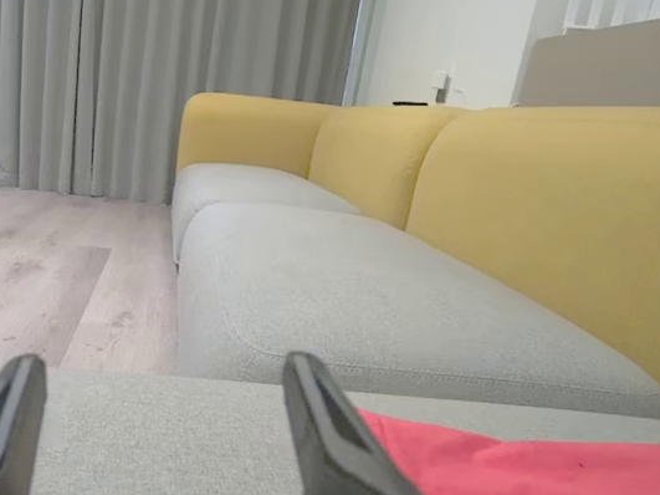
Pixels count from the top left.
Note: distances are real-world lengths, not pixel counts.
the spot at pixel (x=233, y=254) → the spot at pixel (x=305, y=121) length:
189cm
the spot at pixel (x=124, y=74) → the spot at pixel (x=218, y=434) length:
343cm
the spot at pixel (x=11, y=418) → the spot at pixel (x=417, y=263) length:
109cm
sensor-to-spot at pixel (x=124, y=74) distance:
343cm
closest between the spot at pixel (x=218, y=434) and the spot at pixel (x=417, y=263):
the spot at pixel (x=218, y=434)
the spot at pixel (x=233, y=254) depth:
106cm
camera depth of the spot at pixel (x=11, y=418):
8cm
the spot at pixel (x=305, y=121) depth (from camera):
286cm
